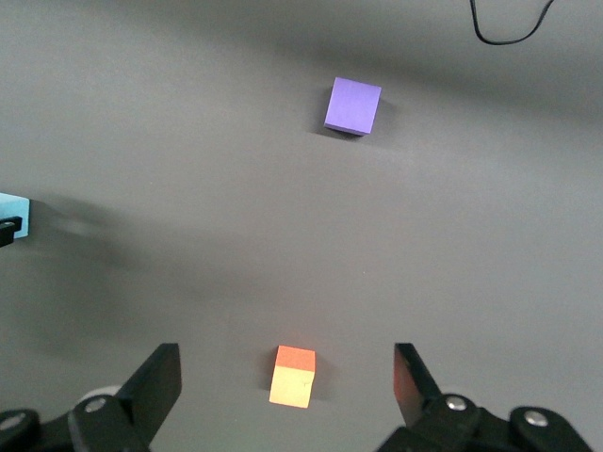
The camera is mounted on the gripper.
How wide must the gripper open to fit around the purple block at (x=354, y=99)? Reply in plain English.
It's about 0.061 metres across.
